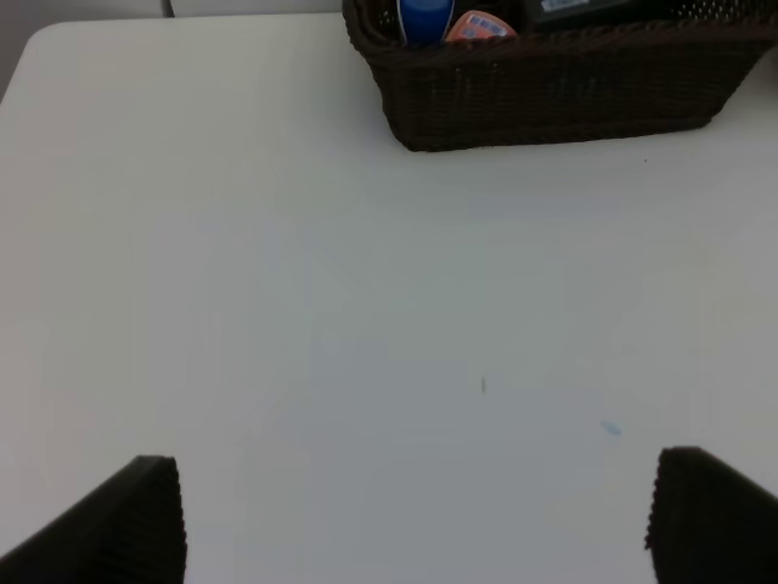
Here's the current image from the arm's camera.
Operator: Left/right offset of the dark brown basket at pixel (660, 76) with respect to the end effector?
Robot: 16.0 cm right, approximately.
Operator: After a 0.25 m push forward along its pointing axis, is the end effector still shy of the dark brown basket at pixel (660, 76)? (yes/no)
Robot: yes
